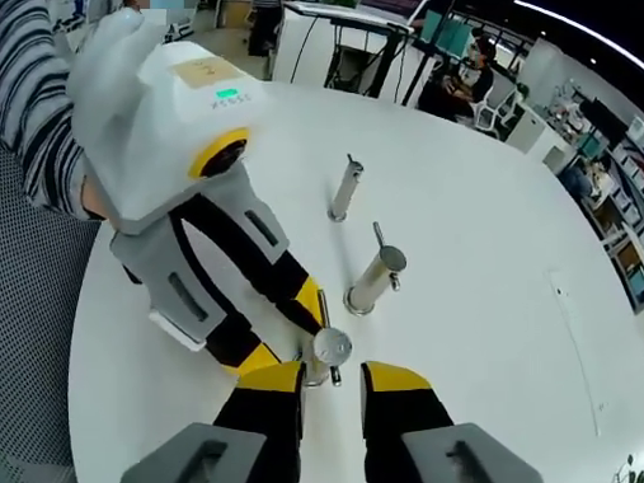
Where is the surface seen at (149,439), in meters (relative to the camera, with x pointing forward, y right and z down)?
(0.110, -0.111, 0.127)

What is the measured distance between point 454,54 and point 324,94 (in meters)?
1.442

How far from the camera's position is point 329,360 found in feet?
0.383

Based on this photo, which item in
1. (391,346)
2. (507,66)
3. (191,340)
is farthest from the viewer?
(507,66)

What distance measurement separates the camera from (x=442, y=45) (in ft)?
4.031

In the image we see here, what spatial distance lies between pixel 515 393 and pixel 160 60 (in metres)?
0.343

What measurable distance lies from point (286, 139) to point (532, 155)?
3.390m

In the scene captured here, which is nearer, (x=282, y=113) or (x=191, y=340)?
(x=191, y=340)

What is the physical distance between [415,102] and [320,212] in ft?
6.880

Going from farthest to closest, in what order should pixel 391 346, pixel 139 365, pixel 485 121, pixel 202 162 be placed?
pixel 485 121, pixel 391 346, pixel 139 365, pixel 202 162

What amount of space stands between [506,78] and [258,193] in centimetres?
278.4

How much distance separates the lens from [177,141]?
6.7cm

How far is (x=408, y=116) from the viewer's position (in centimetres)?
50.1

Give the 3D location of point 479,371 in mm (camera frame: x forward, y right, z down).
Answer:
(193, 144, 118)

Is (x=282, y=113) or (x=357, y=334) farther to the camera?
(x=282, y=113)

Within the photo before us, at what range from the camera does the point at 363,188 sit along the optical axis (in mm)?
304

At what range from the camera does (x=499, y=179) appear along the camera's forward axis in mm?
452

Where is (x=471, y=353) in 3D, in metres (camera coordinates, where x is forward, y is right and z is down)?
(0.204, 0.138, 0.102)

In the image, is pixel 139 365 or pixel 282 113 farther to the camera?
pixel 282 113

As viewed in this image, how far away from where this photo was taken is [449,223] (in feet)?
1.014

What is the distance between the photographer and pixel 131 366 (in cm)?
13.6

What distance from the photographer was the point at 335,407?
157 millimetres

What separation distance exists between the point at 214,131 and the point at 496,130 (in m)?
3.745
